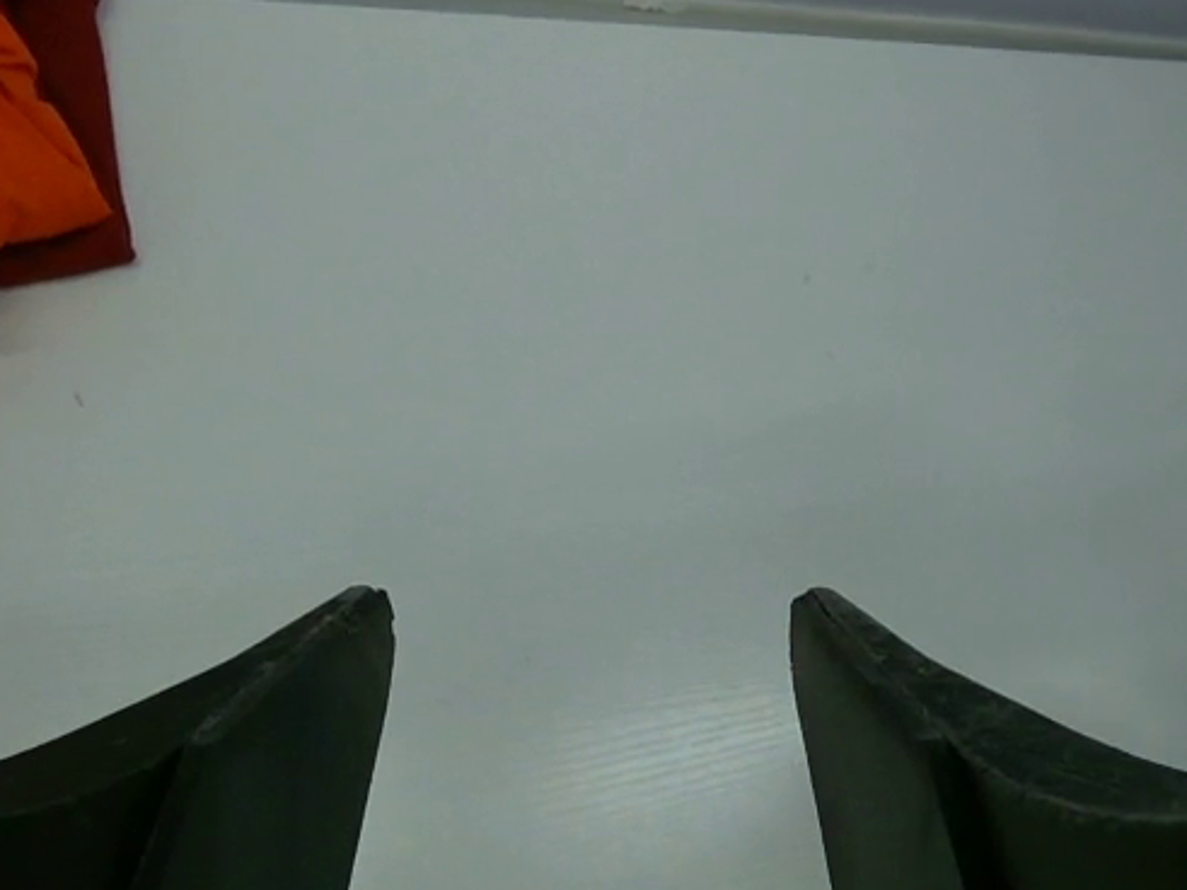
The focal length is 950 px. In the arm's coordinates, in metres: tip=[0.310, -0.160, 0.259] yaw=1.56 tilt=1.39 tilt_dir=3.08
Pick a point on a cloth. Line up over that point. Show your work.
Cloth: at (8, 172)
Going straight down, the gripper lands at: (448, 840)
Gap right in the picture ≈ -0.202 m
Gap up in the picture ≈ 0.241 m
Picture right, in the arm's axes = (cos(yaw), sin(yaw)) = (cos(1.56), sin(1.56)) = (0.011, 1.000)
Picture up, in the arm's axes = (-sin(yaw), cos(yaw)) = (-1.000, 0.011)
Move = gap right × picture right + gap up × picture up = -0.202 × (0.011, 1.000) + 0.241 × (-1.000, 0.011) = (-0.243, -0.199) m
Goal = tip + move = (0.310, -0.160) + (-0.243, -0.199) = (0.067, -0.359) m
Distance to move = √((-0.243)² + (-0.199)²) = 0.314 m
Lined up before moving (within 0.02 m)? 0.314 ≥ 0.02, so no
